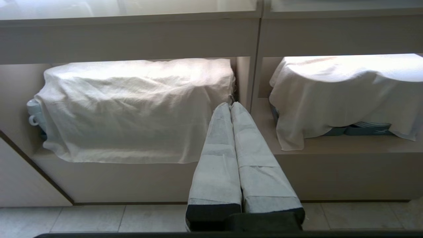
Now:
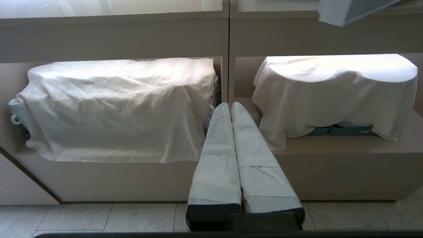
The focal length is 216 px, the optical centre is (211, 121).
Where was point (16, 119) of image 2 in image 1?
[34, 120]
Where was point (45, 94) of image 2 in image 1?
[63, 95]
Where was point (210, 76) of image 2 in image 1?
[229, 77]
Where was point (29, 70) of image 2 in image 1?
[45, 71]
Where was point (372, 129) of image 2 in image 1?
[389, 129]
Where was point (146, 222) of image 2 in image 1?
[160, 224]
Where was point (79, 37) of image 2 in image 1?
[108, 38]
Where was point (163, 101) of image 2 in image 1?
[182, 101]
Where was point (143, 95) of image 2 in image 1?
[162, 95]
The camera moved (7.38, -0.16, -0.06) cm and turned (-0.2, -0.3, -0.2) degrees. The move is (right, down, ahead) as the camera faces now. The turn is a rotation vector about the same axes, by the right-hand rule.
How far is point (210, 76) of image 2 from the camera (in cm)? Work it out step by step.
Same point in image 1: (229, 77)
Lens distortion: small
With the camera's turn undone = (229, 77) rotated by (0.2, 0.3, 0.2) degrees = (230, 76)
Shift in x = 230 - 210 = 20 px
Pixels from centre = 230 - 211 = 19 px
Depth = (focal length * move right - pixels from centre * move ahead) / shift = (216 * 7.38 - 19 * (-0.06)) / 20 = (1594.08 - (-1.14)) / 20 = 1595.22 / 20 = 79.8 cm
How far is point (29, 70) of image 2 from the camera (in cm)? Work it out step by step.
Same point in image 1: (45, 71)
Lens distortion: small
With the camera's turn undone = (45, 71) rotated by (0.2, 0.3, 0.2) degrees = (47, 70)
Shift in x = 47 - 29 = 18 px
Pixels from centre = 47 - 211 = -164 px
Depth = (focal length * move right - pixels from centre * move ahead) / shift = (216 * 7.38 - (-164) * (-0.06)) / 18 = (1594.08 - 9.84) / 18 = 1584.24 / 18 = 88.0 cm
